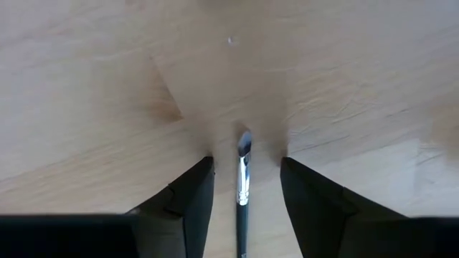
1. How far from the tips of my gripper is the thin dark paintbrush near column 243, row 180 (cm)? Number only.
0.8
